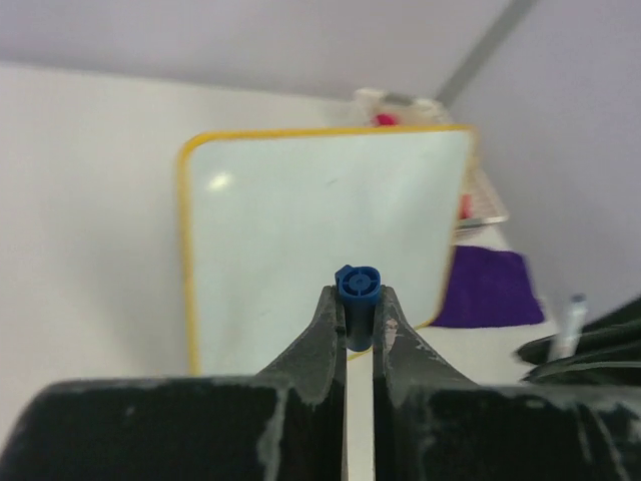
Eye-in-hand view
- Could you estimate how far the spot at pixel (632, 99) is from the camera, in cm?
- 68.0 cm, roughly.
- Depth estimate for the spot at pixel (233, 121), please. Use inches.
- Its depth is about 27.5 in.
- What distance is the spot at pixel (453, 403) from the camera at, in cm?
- Its depth is about 3.3 cm.
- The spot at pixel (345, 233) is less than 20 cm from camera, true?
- No.
